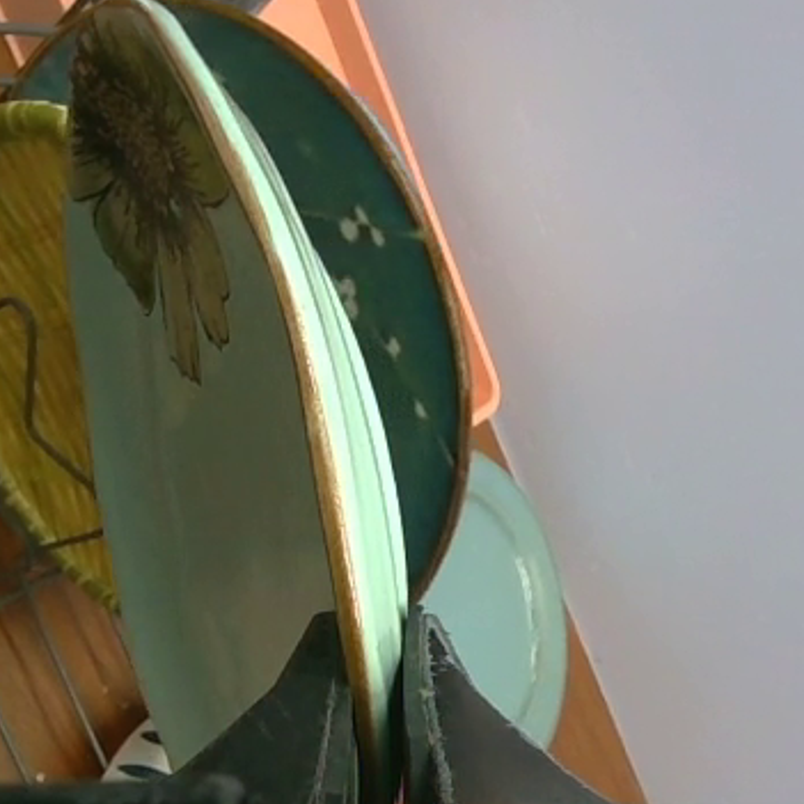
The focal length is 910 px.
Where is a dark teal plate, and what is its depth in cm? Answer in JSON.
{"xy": [351, 188], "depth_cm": 23.7}
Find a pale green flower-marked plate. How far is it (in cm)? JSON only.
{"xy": [243, 477], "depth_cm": 17.5}
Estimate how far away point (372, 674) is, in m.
0.109
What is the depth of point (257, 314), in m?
0.153
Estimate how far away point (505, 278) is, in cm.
59.5
